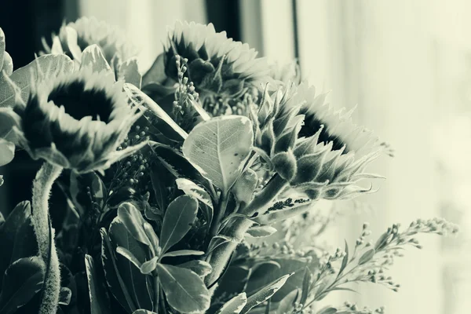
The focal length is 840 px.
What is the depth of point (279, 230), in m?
0.914
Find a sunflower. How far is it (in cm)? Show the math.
Pixel: (315, 143)
Endpoints: (261, 104), (370, 188)
Span in the image = √((370 - 261)² + (188 - 104)²) = 138 px
True span ≈ 10.1 cm
Depth = focal length × true span / span in the image = 840 × 10.1 / 138 = 61.5 cm
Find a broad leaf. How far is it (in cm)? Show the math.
Pixel: (220, 148)
Endpoints: (206, 177), (236, 115)
Span in the image = √((236 - 206)² + (177 - 115)²) = 69 px
True span ≈ 5.1 cm
Depth = focal length × true span / span in the image = 840 × 5.1 / 69 = 62.1 cm
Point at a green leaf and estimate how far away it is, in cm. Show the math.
Pixel: (115, 274)
Endpoints: (100, 230), (128, 312)
Span in the image = √((128 - 100)² + (312 - 230)²) = 87 px
True span ≈ 7.0 cm
Depth = focal length × true span / span in the image = 840 × 7.0 / 87 = 67.6 cm
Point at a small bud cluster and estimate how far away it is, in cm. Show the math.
Pixel: (184, 96)
Endpoints: (180, 56), (185, 129)
Span in the image = √((185 - 180)² + (129 - 56)²) = 73 px
True span ≈ 6.2 cm
Depth = focal length × true span / span in the image = 840 × 6.2 / 73 = 71.3 cm
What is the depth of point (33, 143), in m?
0.570
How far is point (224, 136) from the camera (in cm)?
62.2
